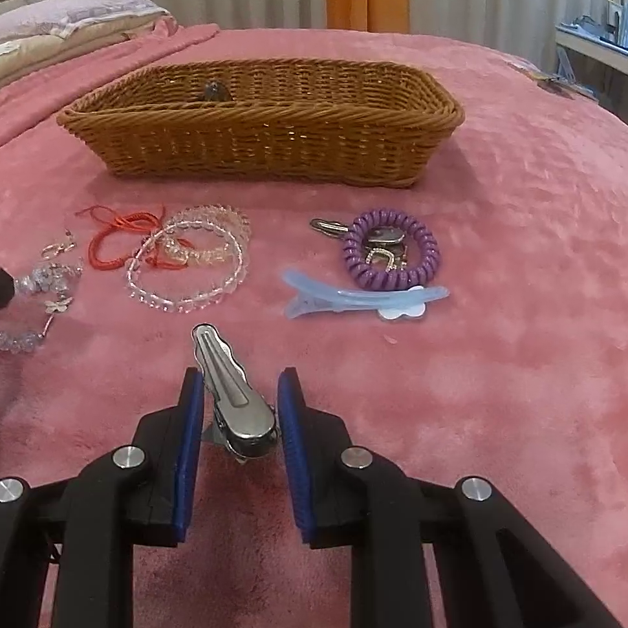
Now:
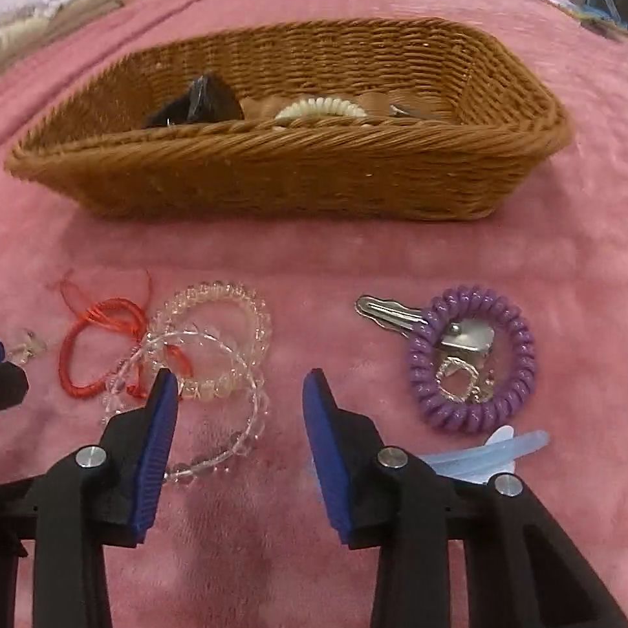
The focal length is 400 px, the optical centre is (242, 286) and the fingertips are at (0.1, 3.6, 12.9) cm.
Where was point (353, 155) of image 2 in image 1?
[312, 126]
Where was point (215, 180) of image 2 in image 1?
[217, 146]
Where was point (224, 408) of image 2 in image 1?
[217, 267]
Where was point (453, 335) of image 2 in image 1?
[376, 236]
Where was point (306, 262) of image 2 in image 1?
[277, 202]
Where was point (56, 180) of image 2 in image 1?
[96, 138]
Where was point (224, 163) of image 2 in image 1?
[227, 129]
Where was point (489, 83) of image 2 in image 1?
[420, 103]
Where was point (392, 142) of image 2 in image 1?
[337, 115]
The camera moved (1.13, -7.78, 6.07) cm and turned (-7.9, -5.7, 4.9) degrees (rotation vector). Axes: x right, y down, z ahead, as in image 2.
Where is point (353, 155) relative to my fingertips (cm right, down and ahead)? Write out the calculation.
In image 1: (312, 126)
Lens distortion: too large to triangulate
Depth: about 13.7 cm
Right of the camera: about 4.1 cm
Down from the camera: about -4.8 cm
From the fingertips = (right, down, depth) - fingertips = (4.1, -4.8, 13.7) - (0.1, 3.6, 12.9) = (4.0, -8.4, 0.8) cm
Between the fingers? no
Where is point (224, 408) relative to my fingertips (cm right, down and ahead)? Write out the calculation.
In image 1: (217, 267)
Lens distortion: small
With the camera's turn undone = (217, 267) rotated by (7.9, 5.7, -4.9) degrees = (253, 212)
Shift in y = 212 - 408 = -196 px
Pixels from centre = 212 - 286 = -74 px
Depth = (focal length * move down - pixels from centre * move ahead) / shift = (400 * (-7.78) - (-74) * 6.07) / (-196) = (-3112 - (-449.18)) / (-196) = -2662.82 / (-196) = 13.6 cm
Right of the camera: about -0.6 cm
Down from the camera: about 4.3 cm
From the fingertips = (right, down, depth) - fingertips = (-0.6, 4.3, 13.6) - (0.1, 3.6, 12.9) = (-0.7, 0.7, 0.7) cm
Between the fingers? yes
